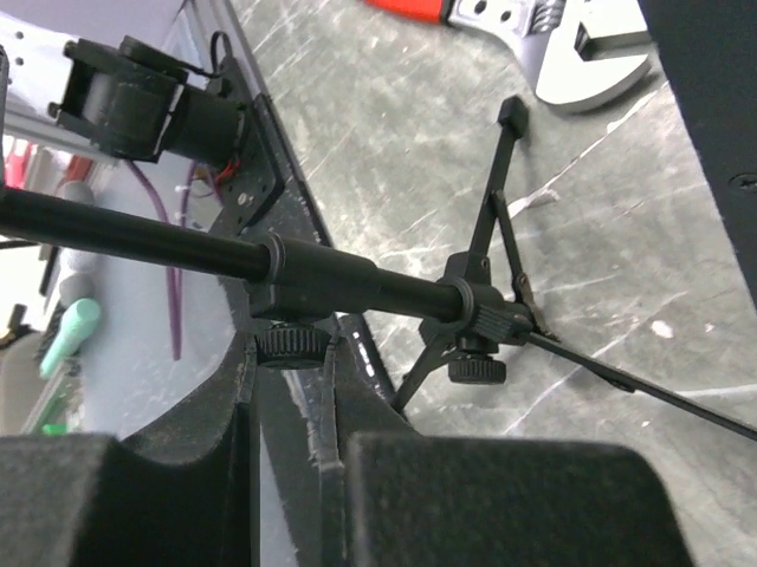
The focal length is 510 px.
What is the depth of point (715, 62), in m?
0.074
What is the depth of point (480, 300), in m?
0.184
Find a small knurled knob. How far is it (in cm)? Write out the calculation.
Location: (292, 343)
Edge pixels: (258, 346), (327, 346)
Size in the image = 327 - 258 = 69 px
Real size ≈ 1.8 cm
Depth = focal length * real size / size in the image = 510 * 1.8 / 69 = 13.3 cm
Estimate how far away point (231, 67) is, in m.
0.509
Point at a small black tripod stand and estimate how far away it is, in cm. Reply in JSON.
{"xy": [498, 324], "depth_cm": 18.5}
